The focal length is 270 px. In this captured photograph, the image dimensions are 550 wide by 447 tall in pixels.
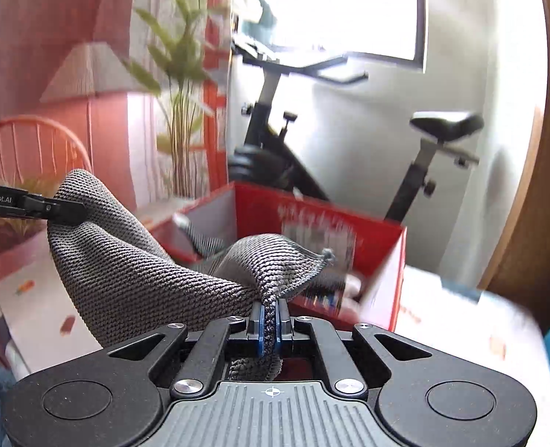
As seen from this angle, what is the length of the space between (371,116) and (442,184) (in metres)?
0.413

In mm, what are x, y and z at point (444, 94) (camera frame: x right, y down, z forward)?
(680, -530, 856)

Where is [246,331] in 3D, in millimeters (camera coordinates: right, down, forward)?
(-11, 40, 95)

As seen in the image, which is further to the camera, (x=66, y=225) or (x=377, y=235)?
(x=377, y=235)

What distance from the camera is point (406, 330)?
36.5 cm

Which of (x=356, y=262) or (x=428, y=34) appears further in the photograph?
(x=428, y=34)

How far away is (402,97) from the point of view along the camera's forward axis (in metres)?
0.950

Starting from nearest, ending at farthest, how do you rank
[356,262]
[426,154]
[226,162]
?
[356,262]
[426,154]
[226,162]

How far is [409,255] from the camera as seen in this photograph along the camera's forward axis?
1181mm

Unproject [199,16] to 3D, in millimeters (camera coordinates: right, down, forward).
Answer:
(-218, -624, 622)

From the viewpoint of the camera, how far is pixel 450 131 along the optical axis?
24.78 inches

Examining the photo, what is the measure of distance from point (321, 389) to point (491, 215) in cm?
81.7

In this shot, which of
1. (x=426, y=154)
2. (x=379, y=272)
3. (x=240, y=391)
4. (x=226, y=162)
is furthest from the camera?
(x=226, y=162)

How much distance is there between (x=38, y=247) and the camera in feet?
1.392

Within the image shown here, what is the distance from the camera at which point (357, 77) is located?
92.2cm

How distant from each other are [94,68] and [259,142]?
2.204 feet

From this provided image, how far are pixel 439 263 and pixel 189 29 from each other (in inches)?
53.27

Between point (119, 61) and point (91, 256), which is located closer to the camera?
point (91, 256)

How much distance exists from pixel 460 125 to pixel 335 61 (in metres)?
0.378

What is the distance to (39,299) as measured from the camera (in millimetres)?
336

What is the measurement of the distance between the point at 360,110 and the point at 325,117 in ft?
0.540

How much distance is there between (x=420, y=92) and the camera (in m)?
0.906

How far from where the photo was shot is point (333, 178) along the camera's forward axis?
1.224 m
